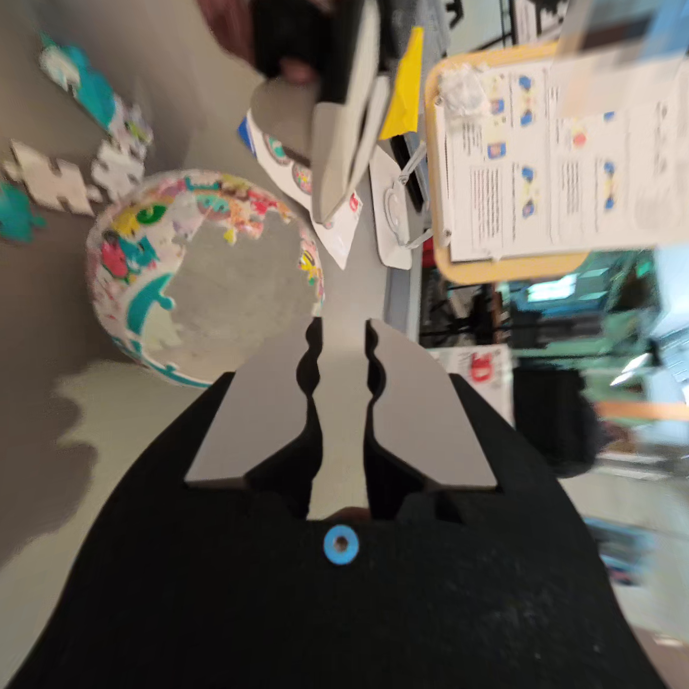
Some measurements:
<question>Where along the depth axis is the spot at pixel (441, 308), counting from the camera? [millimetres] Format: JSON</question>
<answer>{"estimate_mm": 2997}</answer>
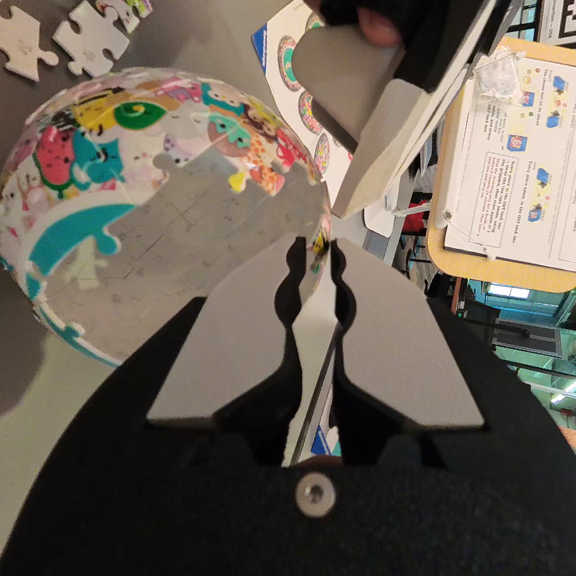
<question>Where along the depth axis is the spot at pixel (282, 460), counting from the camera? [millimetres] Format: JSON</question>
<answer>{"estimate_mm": 406}</answer>
